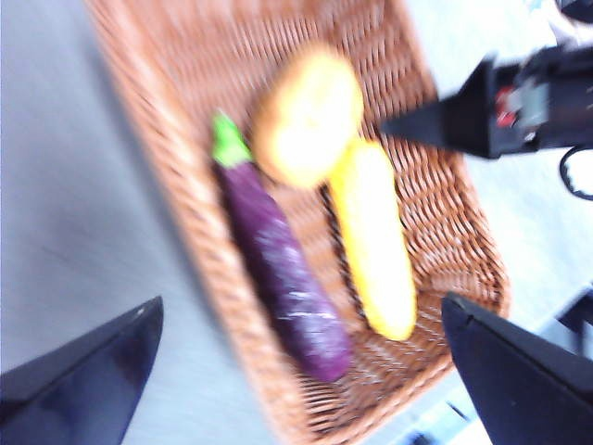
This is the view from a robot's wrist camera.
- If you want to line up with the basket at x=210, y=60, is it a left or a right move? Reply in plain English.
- In the photo, the basket at x=210, y=60 is found to the left of the gripper.
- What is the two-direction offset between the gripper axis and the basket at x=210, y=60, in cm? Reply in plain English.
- To line the gripper up with the basket at x=210, y=60 in its own frame, it should move 6.6 centimeters left and 7.5 centimeters up.
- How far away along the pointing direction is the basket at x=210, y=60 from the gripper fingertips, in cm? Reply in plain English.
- The remaining forward travel before the fingers are even with the basket at x=210, y=60 is 20.7 centimeters.
